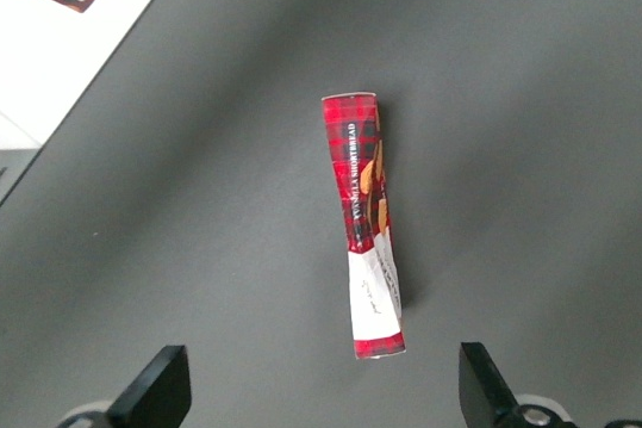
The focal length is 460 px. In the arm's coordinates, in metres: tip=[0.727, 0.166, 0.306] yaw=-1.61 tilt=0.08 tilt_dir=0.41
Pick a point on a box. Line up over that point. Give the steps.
Box: pixel (366, 225)
Where the gripper would land: (346, 243)
Offset right in the image ≈ 0.015 m
Offset up in the image ≈ 0.014 m
Image right, in the arm's axes = (cos(yaw), sin(yaw)) = (cos(-1.61), sin(-1.61)) = (-0.039, -0.999)
Image up, in the arm's axes = (-sin(yaw), cos(yaw)) = (0.999, -0.039)
Move = offset right · image right + offset up · image up = 0.015 · (-0.039, -0.999) + 0.014 · (0.999, -0.039) = (0.013, -0.016) m
Goal = tip + move = (0.727, 0.166) + (0.013, -0.016) = (0.740, 0.150) m
Length of the move = √(0.013² + (-0.016)²) = 0.021 m
Lined up before moving (within 0.02 m)? 0.021 ≥ 0.02, so no
